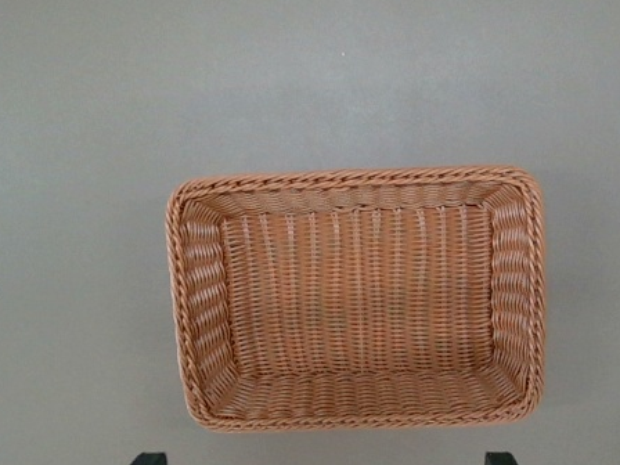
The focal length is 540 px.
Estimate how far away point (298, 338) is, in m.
0.56
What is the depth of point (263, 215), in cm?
53.9
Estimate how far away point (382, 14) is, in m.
0.52
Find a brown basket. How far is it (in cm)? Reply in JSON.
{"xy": [346, 298], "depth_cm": 55.1}
